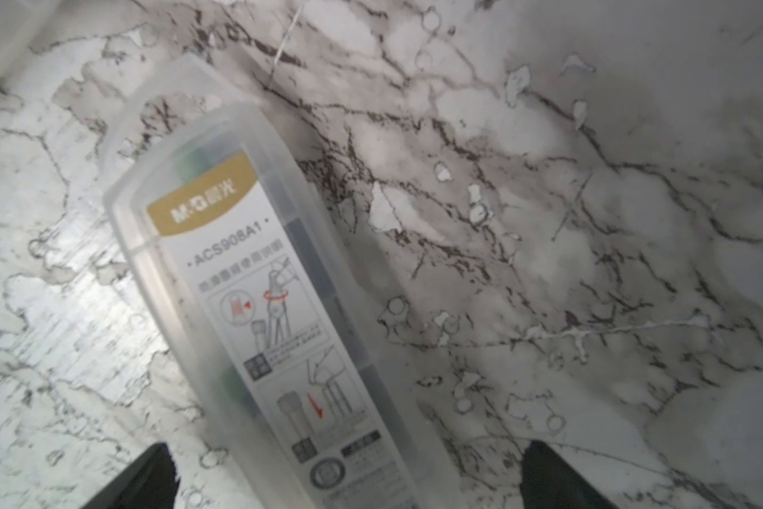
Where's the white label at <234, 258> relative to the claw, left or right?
left
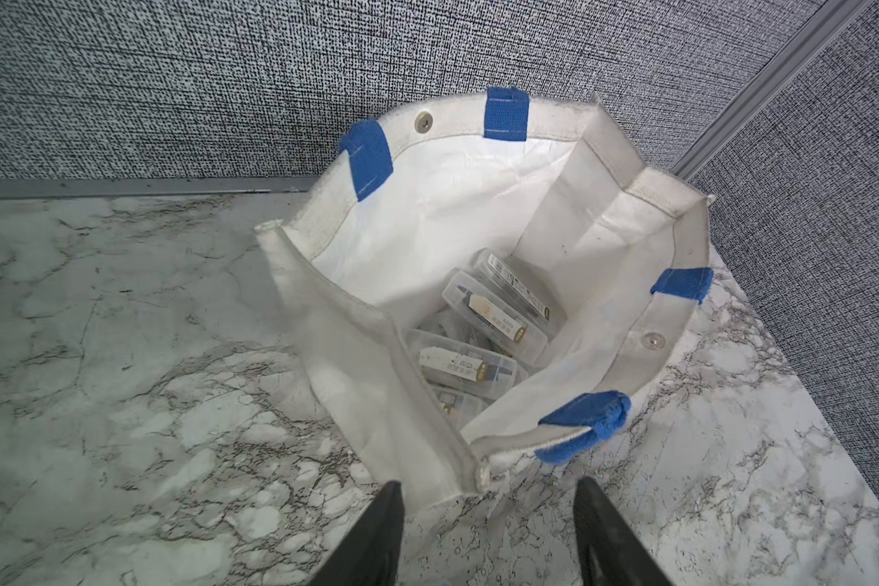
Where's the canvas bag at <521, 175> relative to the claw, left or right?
right
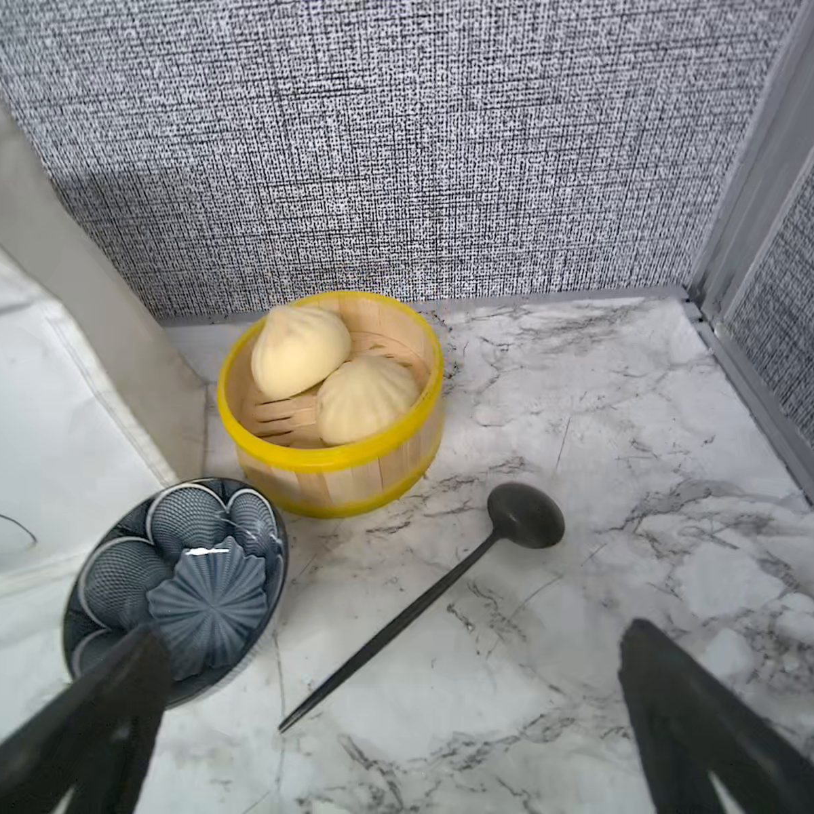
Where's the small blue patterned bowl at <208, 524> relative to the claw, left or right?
left
